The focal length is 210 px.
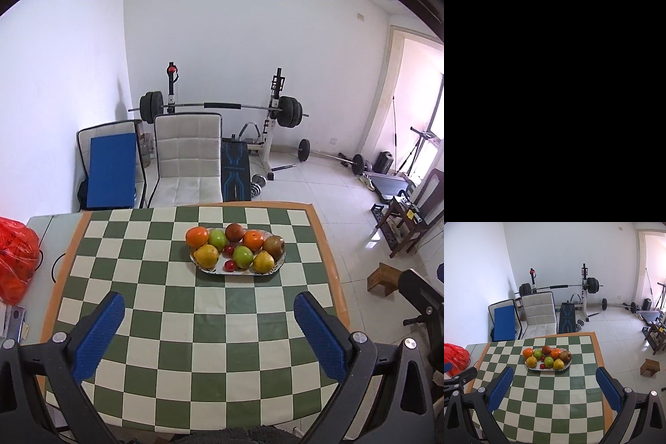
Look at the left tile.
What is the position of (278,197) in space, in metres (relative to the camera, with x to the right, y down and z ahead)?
(0.540, -0.233, 1.932)

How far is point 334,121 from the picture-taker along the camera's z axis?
220.3 centimetres

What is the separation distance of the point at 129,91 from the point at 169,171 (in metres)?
1.363

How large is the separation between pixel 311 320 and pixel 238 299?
0.459 meters

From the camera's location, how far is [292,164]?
239.2cm

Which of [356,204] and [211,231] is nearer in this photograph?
[211,231]

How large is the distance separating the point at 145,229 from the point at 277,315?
0.484 meters

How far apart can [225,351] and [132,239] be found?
43.8cm

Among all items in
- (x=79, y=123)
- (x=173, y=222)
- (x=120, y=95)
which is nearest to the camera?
(x=173, y=222)

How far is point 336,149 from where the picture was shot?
99.39 inches

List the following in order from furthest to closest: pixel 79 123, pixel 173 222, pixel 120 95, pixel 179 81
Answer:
pixel 179 81 → pixel 120 95 → pixel 79 123 → pixel 173 222

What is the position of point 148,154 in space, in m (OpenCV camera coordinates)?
(-0.821, -0.773, 2.183)

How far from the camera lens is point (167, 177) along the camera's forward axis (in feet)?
4.363

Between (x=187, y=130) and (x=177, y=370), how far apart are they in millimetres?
1172

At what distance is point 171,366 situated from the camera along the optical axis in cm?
39.2

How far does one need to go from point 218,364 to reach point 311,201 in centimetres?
186.9

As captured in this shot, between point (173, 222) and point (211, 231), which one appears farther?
point (173, 222)

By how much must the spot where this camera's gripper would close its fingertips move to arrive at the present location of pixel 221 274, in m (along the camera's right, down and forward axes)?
(0.008, 0.099, 0.416)

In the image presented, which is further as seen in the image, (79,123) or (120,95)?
(120,95)

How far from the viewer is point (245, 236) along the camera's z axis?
604 millimetres

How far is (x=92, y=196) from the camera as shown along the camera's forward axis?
104.9 centimetres

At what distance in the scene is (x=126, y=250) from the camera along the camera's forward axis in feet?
1.952

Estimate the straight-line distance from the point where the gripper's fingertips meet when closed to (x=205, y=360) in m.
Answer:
0.399

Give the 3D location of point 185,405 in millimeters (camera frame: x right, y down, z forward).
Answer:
(-75, 411, 329)

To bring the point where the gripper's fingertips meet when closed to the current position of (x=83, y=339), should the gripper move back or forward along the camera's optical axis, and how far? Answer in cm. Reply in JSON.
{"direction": "back", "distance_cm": 6.6}

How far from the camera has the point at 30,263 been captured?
18.44 inches

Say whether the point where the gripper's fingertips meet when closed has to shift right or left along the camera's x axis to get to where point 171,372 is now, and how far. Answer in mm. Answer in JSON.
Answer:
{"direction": "left", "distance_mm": 101}
